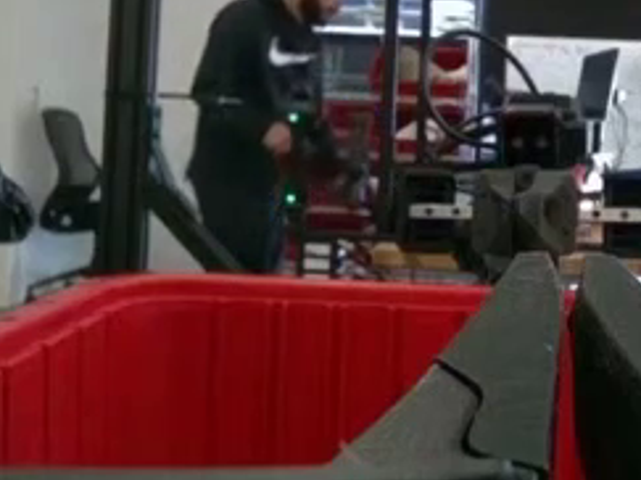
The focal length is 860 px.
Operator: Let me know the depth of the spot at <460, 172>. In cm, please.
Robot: The spot at <460, 172> has a depth from the camera of 62.6 cm.
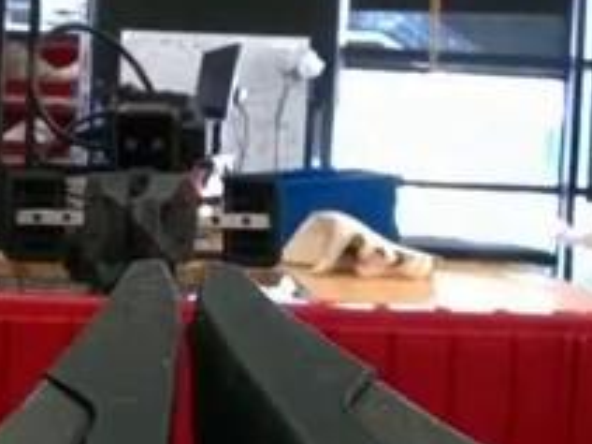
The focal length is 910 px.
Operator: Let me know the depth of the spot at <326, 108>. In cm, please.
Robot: The spot at <326, 108> has a depth from the camera of 545.0 cm.
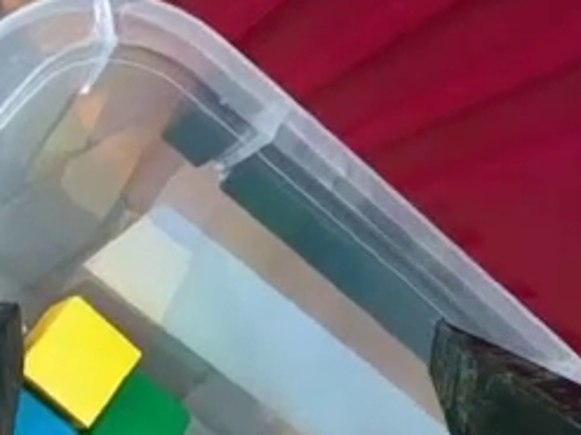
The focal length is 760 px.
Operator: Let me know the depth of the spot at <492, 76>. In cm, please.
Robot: The spot at <492, 76> has a depth from the camera of 21.6 cm.
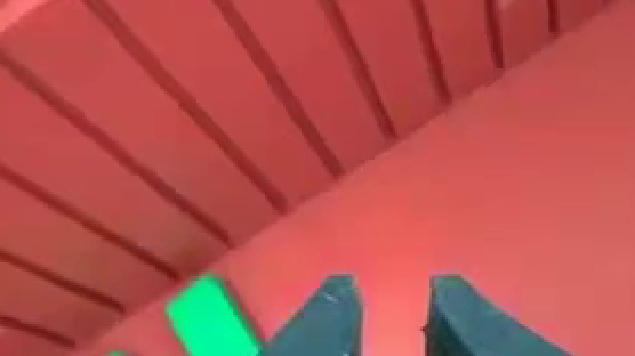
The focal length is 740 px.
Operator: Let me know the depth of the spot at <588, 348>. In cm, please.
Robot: The spot at <588, 348> has a depth from the camera of 31.2 cm.
